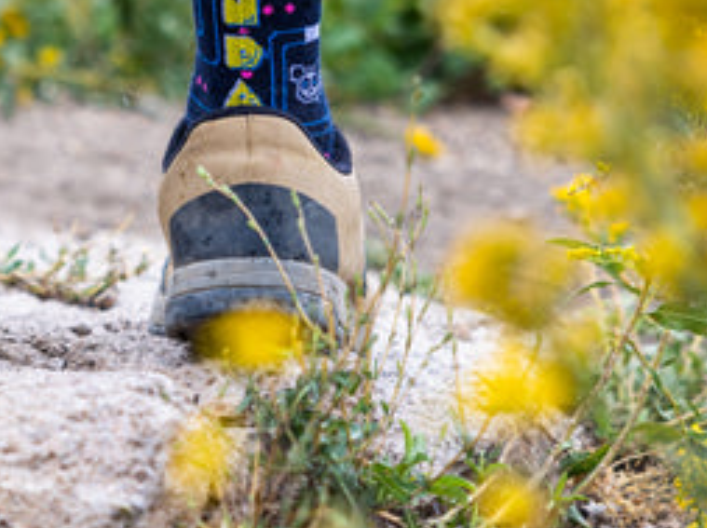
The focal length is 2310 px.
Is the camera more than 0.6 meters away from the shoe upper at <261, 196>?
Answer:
Yes
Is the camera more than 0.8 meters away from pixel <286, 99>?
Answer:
Yes
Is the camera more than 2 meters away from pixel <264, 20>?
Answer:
No
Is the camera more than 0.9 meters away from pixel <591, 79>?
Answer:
No
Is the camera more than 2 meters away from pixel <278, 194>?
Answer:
No
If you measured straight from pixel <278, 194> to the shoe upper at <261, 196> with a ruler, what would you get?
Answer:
~0.8 centimeters
